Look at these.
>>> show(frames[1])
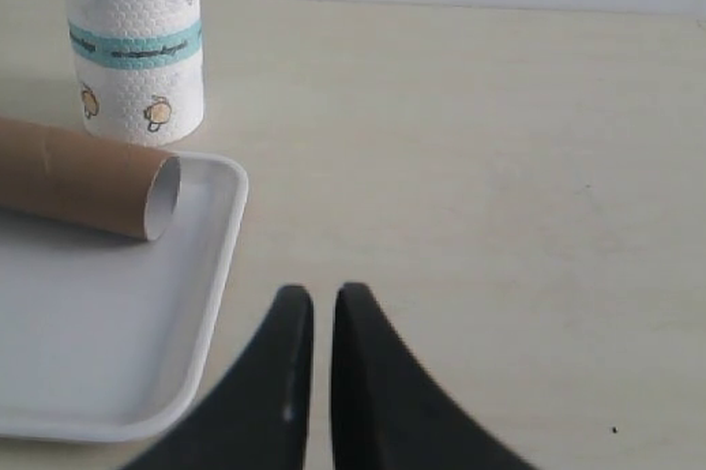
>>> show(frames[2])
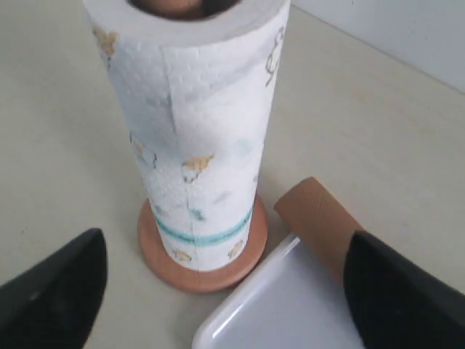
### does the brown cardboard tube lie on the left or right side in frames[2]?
right

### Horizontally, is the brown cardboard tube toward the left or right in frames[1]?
left

